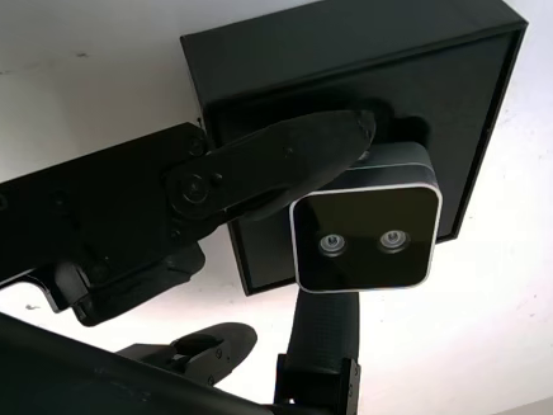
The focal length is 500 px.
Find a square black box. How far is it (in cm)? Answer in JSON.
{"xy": [359, 78], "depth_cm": 12.2}
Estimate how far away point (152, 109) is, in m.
0.16
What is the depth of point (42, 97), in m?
0.15
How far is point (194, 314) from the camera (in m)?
0.26
